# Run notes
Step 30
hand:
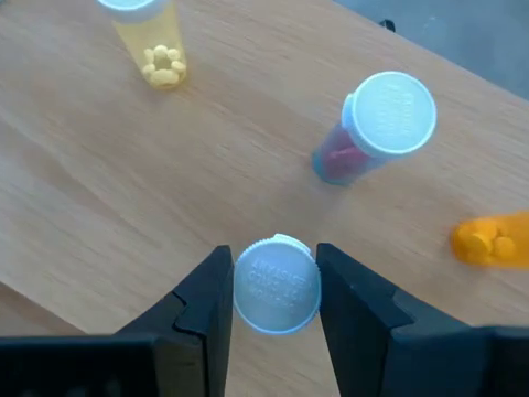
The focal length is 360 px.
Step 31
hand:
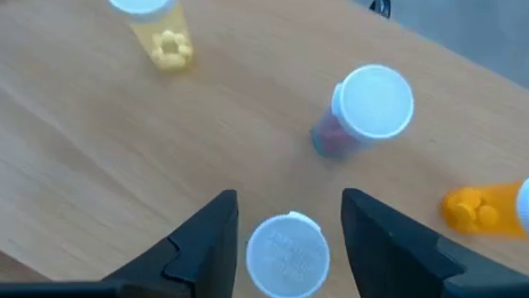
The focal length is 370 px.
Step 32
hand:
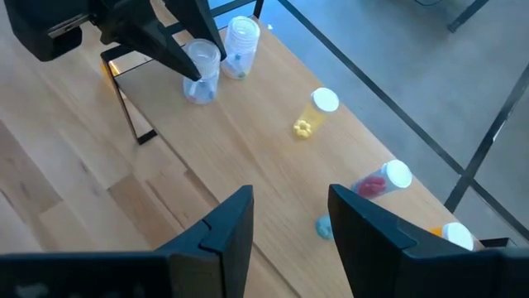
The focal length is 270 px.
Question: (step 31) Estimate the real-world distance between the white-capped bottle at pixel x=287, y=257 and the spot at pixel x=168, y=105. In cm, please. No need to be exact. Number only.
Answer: 11

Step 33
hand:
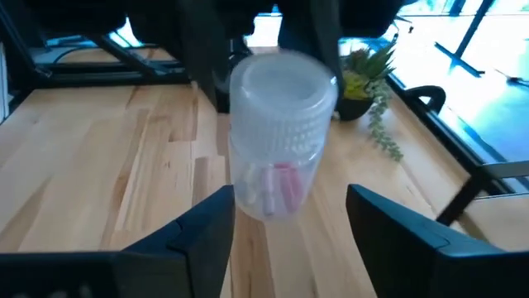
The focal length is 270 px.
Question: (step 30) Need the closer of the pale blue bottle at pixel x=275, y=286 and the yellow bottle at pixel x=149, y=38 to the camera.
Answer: pale blue bottle

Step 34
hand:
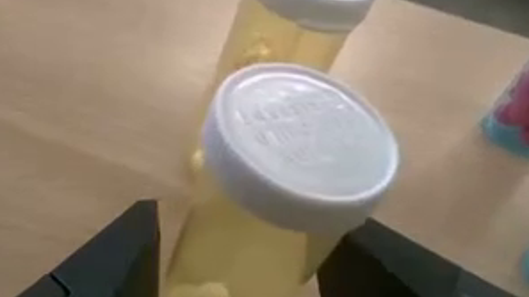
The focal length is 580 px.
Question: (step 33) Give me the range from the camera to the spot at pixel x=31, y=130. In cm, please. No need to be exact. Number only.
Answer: 43

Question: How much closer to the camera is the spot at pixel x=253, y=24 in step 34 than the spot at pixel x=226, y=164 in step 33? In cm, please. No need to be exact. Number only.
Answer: 28

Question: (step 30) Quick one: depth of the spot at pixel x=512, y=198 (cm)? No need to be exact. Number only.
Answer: 17

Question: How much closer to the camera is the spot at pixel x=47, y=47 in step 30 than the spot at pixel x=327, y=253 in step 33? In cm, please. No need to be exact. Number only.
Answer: 14

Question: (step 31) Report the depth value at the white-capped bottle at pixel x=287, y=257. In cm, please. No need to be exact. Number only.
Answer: 12

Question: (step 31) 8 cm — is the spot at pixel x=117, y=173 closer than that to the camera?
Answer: no

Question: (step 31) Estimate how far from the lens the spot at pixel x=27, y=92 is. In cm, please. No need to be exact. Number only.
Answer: 18

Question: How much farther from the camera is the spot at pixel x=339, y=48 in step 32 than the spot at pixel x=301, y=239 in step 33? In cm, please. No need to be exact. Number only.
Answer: 159

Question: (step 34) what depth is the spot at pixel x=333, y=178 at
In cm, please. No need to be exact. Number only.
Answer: 7

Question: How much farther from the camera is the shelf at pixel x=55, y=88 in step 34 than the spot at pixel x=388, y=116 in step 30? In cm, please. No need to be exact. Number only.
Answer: 5

